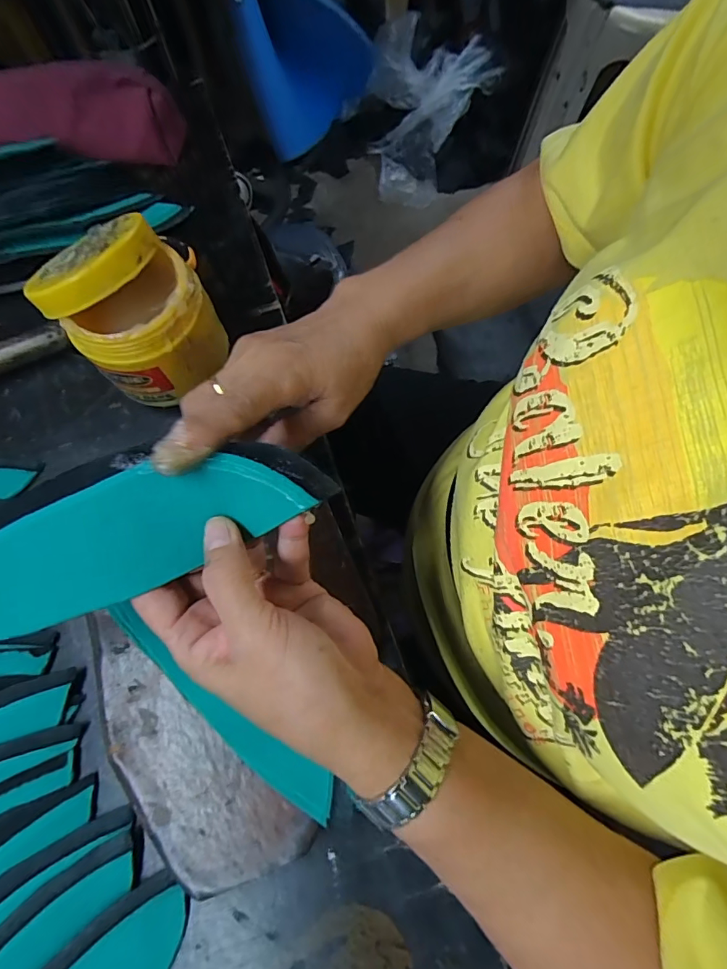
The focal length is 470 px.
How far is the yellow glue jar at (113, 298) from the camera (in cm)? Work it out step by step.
Edge pixels: (73, 244), (209, 378)
Real size ≈ 13.5 cm
Apparent size = √((209 - 73)² + (378 - 244)²) = 191 px
Distance from the camera = focal length · real size / apparent size = 470 · 13.5 / 191 = 33.2 cm
